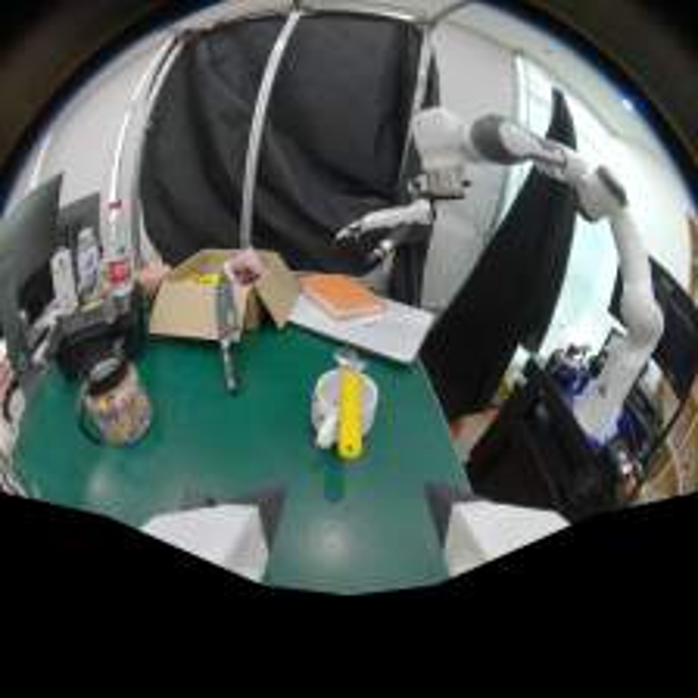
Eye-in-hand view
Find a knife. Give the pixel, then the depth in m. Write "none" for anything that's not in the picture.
(229, 331), 0.48 m
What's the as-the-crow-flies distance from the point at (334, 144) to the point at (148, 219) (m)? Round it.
The distance is about 0.75 m.
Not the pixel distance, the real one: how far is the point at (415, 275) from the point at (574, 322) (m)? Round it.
Roughly 1.73 m.
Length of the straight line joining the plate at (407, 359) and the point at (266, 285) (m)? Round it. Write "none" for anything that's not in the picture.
none
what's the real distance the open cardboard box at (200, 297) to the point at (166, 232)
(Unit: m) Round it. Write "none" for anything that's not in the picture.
They're about 0.59 m apart.
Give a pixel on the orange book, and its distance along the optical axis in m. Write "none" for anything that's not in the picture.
(344, 294), 0.74 m
